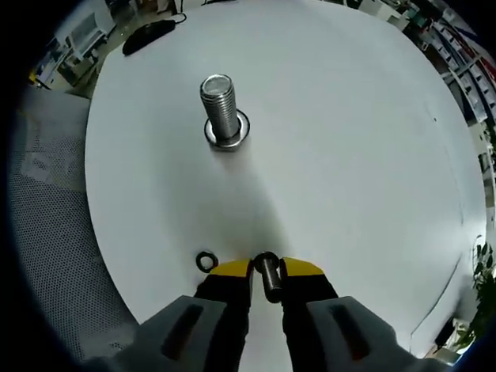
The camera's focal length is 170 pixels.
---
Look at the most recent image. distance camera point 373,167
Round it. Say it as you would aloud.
Five inches.

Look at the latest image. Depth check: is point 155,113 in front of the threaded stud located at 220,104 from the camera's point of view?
No.

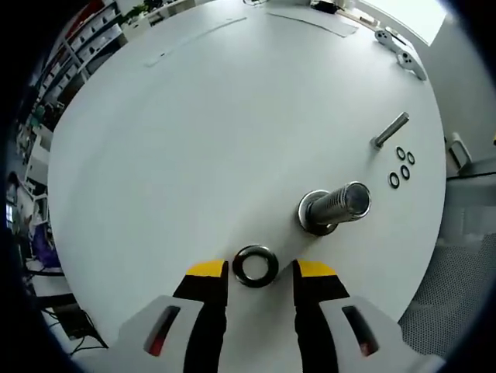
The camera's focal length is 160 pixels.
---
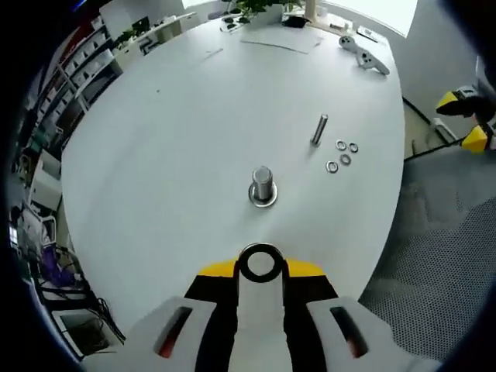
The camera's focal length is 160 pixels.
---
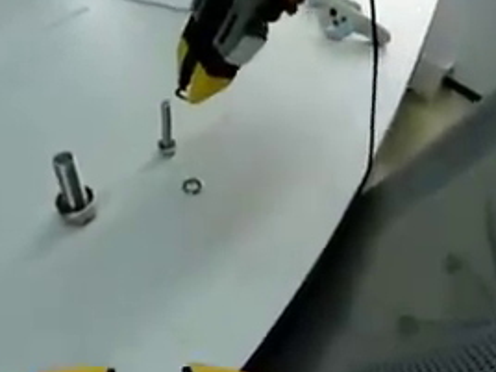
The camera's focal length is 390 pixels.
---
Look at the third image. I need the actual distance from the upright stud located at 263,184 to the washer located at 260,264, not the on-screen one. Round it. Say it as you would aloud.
Four inches.

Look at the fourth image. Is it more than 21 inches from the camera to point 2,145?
No.

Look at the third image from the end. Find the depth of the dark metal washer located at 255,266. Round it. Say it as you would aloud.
Five inches.

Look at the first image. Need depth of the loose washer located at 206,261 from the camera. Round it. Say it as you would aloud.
Five inches.

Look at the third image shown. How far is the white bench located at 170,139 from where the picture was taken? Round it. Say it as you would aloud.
Ten inches.

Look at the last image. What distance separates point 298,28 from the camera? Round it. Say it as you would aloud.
Twenty-six inches.

